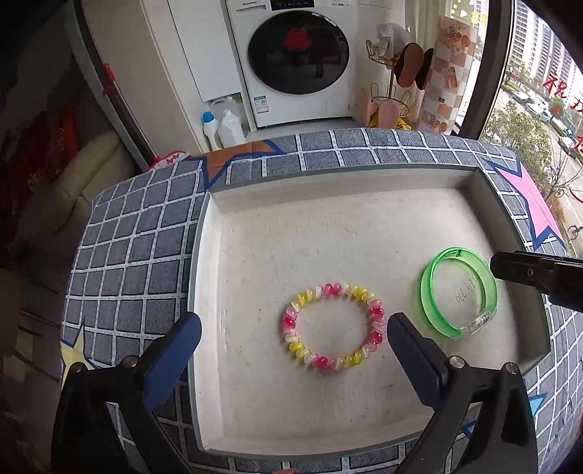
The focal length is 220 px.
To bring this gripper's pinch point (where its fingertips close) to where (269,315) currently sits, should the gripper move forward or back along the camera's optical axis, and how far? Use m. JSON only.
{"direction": "forward", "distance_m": 0.033}

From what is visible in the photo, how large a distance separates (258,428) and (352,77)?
1.347 m

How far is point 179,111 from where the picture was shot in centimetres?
74.5

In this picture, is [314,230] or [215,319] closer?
[215,319]

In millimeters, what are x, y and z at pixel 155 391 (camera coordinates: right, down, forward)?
(-50, 51, 57)

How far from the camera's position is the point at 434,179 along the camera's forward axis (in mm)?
195

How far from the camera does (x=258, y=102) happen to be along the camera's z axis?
1038mm

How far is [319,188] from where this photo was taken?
20.0 centimetres

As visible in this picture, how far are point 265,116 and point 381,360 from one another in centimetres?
132.3

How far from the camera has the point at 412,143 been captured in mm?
244

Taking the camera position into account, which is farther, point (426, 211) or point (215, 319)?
point (426, 211)

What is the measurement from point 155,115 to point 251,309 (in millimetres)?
982

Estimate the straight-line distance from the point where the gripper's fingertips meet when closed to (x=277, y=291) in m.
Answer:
0.044

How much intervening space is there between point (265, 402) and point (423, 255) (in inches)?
6.80

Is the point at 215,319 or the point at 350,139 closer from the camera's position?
the point at 215,319

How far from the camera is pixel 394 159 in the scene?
23.2 cm

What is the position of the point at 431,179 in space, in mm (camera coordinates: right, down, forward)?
(142, -72, 193)

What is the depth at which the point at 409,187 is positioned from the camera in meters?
0.204

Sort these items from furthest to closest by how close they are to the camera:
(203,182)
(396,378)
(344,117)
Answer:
(344,117) > (203,182) > (396,378)

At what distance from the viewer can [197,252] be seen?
0.164 meters

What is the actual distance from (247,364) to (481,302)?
0.201 m

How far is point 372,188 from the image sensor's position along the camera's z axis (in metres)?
0.204

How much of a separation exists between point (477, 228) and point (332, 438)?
23.3cm

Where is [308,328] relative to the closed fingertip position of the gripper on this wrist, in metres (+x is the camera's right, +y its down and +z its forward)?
(0.011, 0.022, 0.024)

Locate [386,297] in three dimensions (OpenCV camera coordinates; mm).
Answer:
(70, 37, 159)

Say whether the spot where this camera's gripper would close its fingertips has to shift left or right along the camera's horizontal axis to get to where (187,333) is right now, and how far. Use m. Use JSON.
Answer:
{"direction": "left", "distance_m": 0.049}

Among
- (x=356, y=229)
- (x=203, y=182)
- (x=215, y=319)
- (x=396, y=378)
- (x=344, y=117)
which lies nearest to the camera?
(x=396, y=378)
